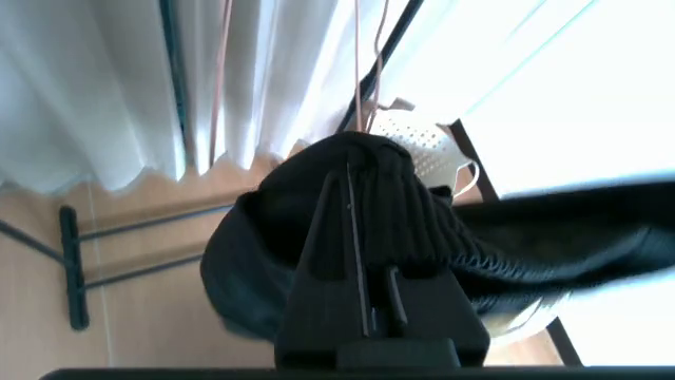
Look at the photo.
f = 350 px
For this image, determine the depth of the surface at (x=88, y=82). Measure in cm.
79.4 cm
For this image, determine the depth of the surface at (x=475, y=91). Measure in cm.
154.4 cm
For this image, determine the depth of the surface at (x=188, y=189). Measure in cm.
130.7 cm
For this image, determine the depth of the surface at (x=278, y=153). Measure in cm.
141.2 cm
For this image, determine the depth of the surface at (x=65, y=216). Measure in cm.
111.6 cm
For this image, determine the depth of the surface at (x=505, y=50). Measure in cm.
128.9 cm
